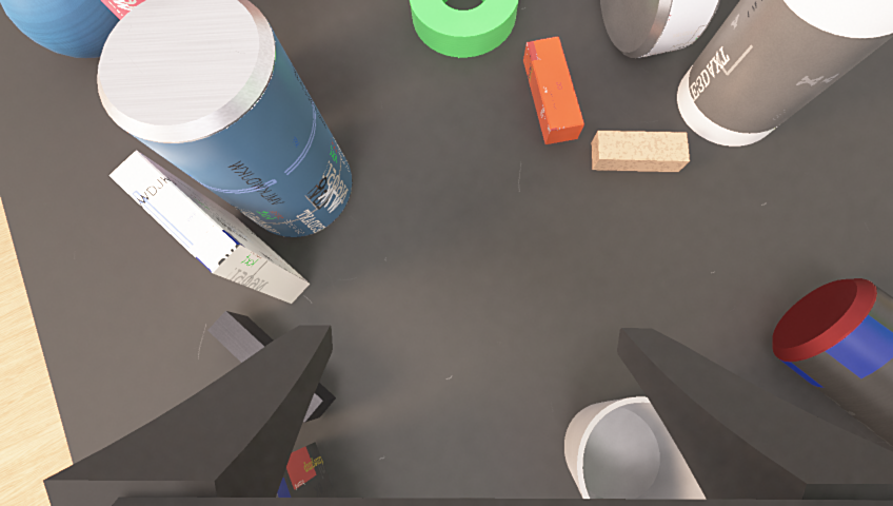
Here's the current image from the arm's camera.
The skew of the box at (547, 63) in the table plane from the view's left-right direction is 80°.
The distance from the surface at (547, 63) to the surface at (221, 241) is 20.9 cm.
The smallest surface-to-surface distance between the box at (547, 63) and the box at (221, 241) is 16.6 cm.
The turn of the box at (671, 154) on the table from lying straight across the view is 3°.
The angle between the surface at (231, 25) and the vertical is 90°.
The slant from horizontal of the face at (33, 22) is 64°.
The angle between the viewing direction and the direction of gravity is 15°.
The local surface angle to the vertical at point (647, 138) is 90°.
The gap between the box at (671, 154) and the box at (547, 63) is 0.9 cm.
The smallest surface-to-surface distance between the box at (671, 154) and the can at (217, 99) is 14.7 cm.
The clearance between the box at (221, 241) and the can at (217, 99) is 0.6 cm.
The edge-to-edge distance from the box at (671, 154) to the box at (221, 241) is 18.3 cm.
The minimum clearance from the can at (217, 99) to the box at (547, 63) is 12.1 cm.
